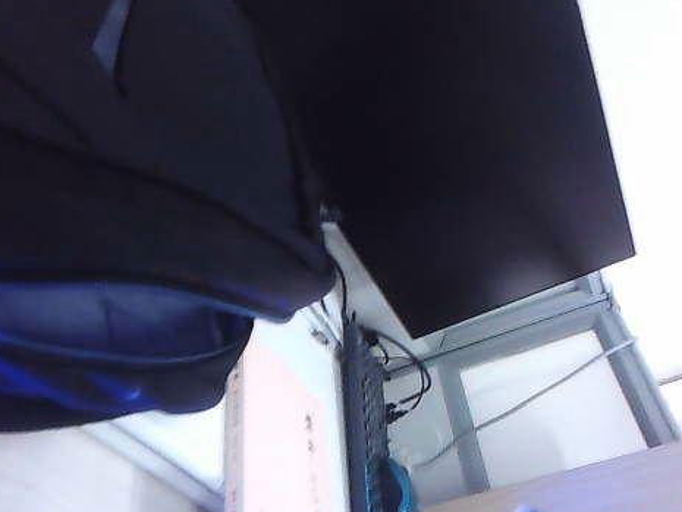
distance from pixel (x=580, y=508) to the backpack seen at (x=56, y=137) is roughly 76 centimetres
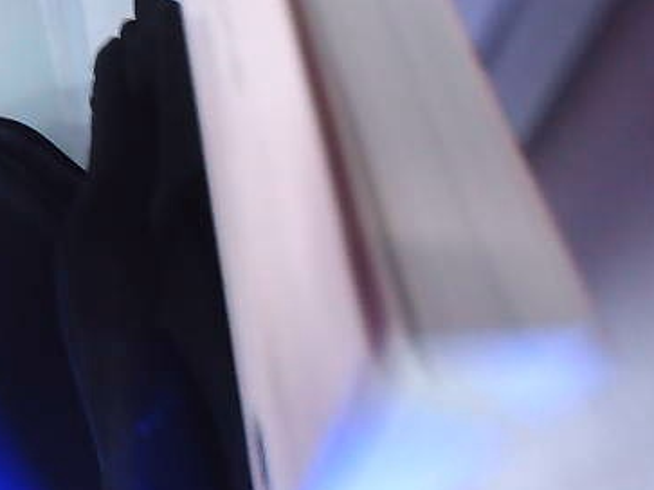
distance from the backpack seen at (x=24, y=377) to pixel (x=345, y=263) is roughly 41 centimetres
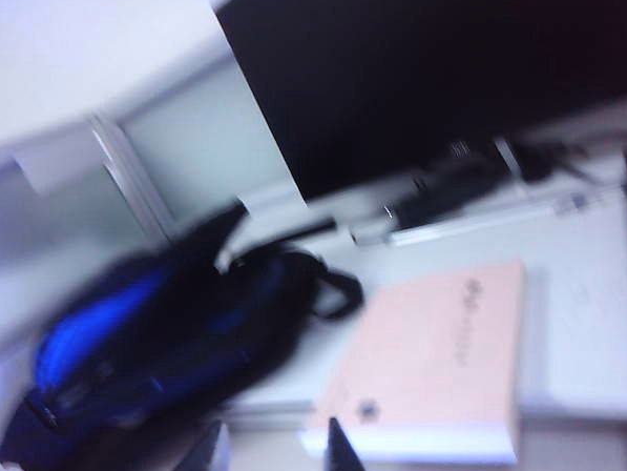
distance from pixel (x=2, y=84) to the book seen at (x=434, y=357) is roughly 133 centimetres
